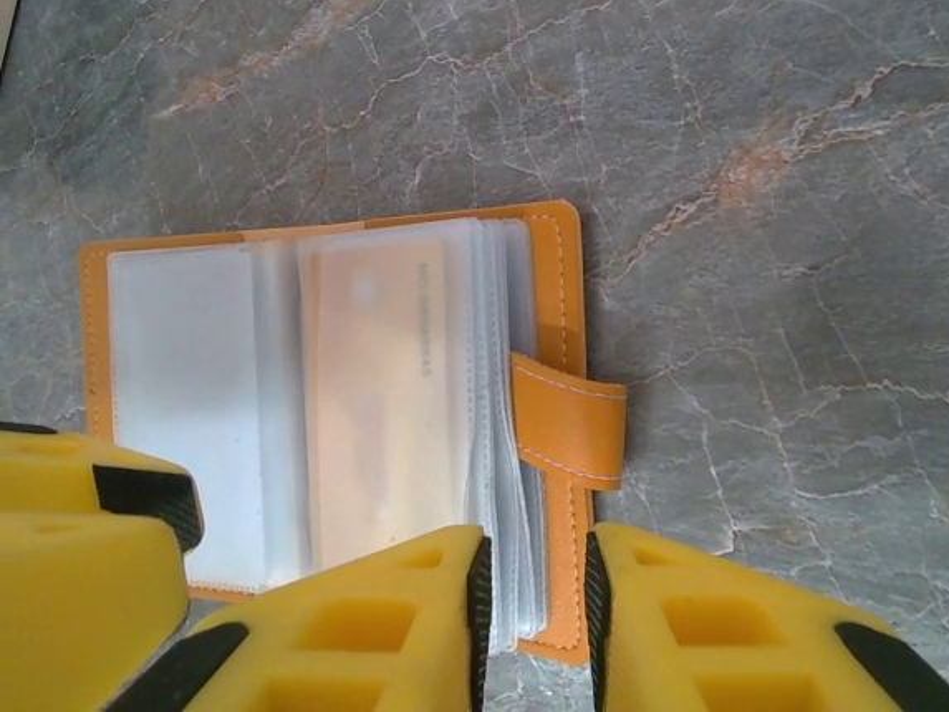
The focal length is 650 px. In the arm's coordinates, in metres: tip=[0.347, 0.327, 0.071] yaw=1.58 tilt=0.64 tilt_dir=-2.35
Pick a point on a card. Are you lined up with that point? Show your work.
Card: at (390, 398)
Going straight down, the gripper lands at: (652, 468)
Gap right in the image ≈ -0.059 m
Gap up in the image ≈ 0.014 m
Image right, in the arm's axes = (cos(yaw), sin(yaw)) = (cos(1.58), sin(1.58)) = (-0.009, 1.000)
Image up, in the arm's axes = (-sin(yaw), cos(yaw)) = (-1.000, -0.009)
Move = gap right × image right + gap up × image up = -0.059 × (-0.009, 1.000) + 0.014 × (-1.000, -0.009) = (-0.013, -0.059) m
Target = tip + move = (0.347, 0.327) + (-0.013, -0.059) = (0.334, 0.268) m
Distance to move = √((-0.013)² + (-0.059)²) = 0.060 m
Lined up (within 0.02 m)? 0.060 ≥ 0.02, so no
